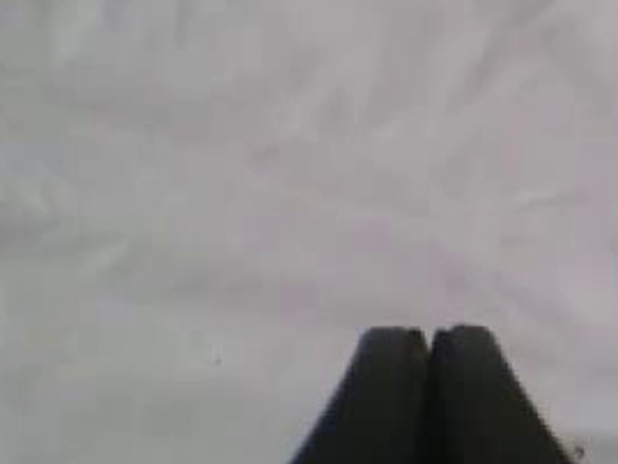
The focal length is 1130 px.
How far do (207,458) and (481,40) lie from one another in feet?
0.444

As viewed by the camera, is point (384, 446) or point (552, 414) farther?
point (552, 414)

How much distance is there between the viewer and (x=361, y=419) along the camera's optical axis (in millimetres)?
97

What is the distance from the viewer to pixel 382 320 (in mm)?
309

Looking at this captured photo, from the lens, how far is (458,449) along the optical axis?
0.092 m

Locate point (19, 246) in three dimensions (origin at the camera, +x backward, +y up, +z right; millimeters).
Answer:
(-337, -3, -82)

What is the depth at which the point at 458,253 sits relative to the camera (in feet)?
1.002

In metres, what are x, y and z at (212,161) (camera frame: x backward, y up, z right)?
(-0.325, 0.020, -0.027)

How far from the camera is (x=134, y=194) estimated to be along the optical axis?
33.0 cm

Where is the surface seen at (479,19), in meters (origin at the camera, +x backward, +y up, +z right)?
(-0.309, 0.059, 0.047)

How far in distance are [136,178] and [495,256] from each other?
4.12 inches

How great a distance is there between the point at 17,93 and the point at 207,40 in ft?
0.192

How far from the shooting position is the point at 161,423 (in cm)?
32.3

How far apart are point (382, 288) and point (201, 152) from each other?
6.5cm

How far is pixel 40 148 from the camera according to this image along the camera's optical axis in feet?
1.107

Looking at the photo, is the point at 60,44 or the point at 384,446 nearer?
the point at 384,446

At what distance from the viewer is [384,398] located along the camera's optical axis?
0.330 ft

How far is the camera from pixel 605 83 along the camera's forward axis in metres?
0.299

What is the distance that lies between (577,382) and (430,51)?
97mm

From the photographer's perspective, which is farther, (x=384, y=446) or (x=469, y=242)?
(x=469, y=242)
